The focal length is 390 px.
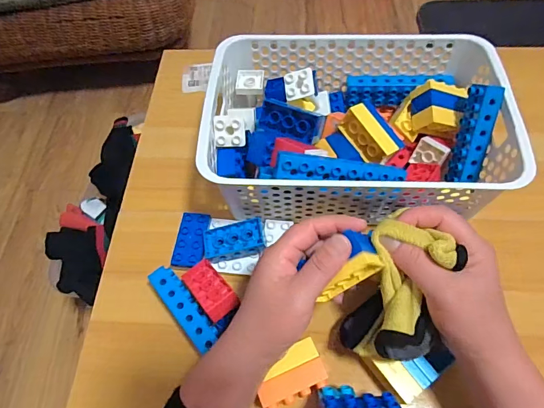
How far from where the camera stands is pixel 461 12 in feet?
3.075

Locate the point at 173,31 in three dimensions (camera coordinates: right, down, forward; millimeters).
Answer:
(-278, -484, 1093)

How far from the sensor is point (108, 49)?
107.4 cm

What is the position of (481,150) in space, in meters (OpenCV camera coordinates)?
(0.222, -0.056, 0.413)

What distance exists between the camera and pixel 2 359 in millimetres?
870

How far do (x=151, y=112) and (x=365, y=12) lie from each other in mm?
1255

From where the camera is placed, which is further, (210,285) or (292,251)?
(210,285)

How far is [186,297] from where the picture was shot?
391 mm

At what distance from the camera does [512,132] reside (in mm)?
373

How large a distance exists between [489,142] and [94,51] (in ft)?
3.420

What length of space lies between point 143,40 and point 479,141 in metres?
0.939

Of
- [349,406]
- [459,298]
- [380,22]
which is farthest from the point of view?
[380,22]

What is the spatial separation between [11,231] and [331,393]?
1.037 metres

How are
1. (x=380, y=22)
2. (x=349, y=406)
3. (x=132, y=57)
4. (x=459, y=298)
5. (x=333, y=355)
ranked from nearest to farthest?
(x=459, y=298) < (x=349, y=406) < (x=333, y=355) < (x=132, y=57) < (x=380, y=22)

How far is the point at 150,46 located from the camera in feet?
3.531

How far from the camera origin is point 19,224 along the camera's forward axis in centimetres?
106.3

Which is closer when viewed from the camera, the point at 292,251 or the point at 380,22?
the point at 292,251

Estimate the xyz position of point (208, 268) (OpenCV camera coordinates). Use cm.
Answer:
(-6.5, 6.7, 40.5)

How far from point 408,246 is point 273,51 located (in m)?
0.290

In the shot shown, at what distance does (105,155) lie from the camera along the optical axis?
0.743 m

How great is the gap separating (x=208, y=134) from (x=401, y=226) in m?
0.203

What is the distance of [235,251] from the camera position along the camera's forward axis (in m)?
0.416

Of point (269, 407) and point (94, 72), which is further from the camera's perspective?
point (94, 72)
